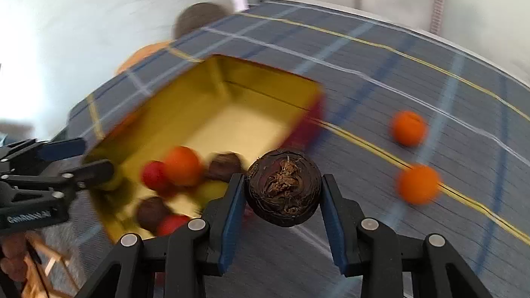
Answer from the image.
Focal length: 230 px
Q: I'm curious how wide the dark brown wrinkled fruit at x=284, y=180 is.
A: ~3 cm.
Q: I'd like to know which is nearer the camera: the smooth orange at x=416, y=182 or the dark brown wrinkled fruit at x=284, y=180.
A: The dark brown wrinkled fruit.
